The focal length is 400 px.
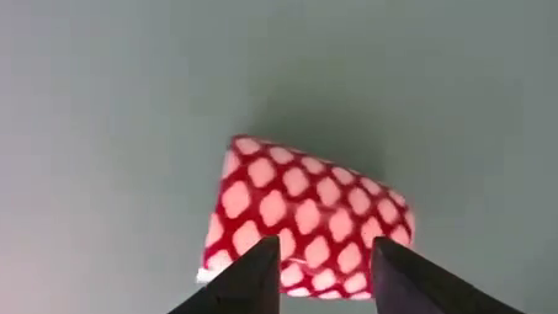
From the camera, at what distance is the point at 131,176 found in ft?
0.92

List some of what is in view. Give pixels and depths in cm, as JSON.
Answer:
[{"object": "mug", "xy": [306, 224], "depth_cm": 18.8}]

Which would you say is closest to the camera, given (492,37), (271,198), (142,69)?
(271,198)

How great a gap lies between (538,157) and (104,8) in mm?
280

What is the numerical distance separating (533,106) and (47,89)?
0.996 feet

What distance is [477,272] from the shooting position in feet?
0.93

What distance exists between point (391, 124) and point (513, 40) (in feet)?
0.27

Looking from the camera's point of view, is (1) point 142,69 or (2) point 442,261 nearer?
(1) point 142,69

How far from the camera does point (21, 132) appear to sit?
276 mm

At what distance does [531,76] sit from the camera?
0.755 ft

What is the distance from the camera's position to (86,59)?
0.828 feet

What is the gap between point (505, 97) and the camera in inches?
9.30

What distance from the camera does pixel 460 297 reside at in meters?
0.07

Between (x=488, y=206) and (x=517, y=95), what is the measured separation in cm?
7.6

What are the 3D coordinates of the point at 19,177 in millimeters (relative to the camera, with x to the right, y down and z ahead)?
(-187, 15, 290)

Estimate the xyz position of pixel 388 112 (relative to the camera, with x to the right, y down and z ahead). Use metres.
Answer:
(0.068, -0.027, 0.247)

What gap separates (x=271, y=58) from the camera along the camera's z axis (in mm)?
241

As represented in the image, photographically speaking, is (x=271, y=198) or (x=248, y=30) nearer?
(x=271, y=198)
